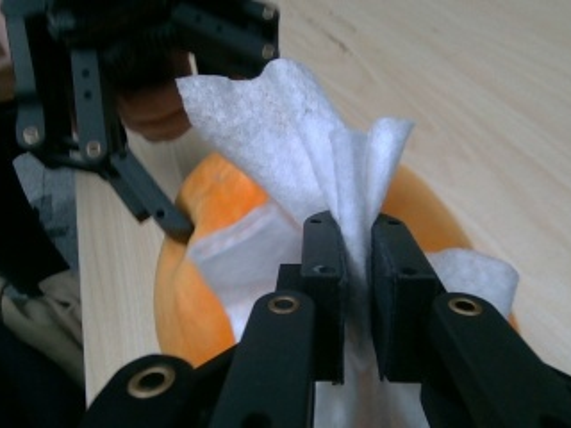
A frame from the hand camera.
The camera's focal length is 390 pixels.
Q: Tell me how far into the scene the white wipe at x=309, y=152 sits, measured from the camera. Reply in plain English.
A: Relative to the camera, the white wipe at x=309, y=152 sits at a depth of 0.115 meters.
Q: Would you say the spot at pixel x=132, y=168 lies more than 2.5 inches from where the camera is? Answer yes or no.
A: yes
